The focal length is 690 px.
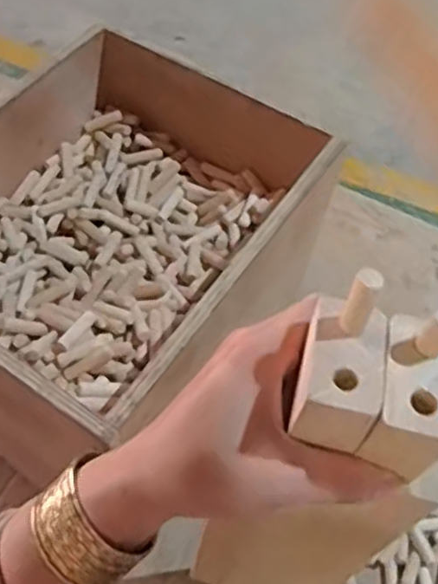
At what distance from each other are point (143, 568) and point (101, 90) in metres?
0.441

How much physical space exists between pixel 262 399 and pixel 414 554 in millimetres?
400

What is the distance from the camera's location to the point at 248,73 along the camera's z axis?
2.834m

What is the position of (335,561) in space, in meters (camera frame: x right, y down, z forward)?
(0.068, 0.159, 0.432)

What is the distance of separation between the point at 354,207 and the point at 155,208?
11.21 inches

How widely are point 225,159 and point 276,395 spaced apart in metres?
0.400

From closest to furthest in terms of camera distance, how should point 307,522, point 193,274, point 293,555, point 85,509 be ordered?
point 85,509 < point 307,522 < point 293,555 < point 193,274

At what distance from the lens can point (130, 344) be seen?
529 millimetres

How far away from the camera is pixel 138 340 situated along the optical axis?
1.755 ft

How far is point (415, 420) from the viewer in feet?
0.856

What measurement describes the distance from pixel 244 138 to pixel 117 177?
0.424 ft

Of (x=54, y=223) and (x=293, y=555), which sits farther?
(x=54, y=223)

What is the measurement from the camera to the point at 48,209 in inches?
25.11

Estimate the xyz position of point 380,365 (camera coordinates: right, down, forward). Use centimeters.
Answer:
(6.1, 2.7, 27.2)

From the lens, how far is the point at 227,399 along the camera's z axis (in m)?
0.295

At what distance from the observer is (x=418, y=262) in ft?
2.601

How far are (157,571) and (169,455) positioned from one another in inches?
13.93

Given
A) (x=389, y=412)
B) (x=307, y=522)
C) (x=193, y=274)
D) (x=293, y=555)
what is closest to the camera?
(x=389, y=412)

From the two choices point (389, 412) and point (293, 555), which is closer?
point (389, 412)

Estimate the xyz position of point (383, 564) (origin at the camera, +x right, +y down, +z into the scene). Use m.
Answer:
(0.137, 0.229, 0.619)

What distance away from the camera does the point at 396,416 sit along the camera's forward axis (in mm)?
261

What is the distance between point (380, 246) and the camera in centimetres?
81.5
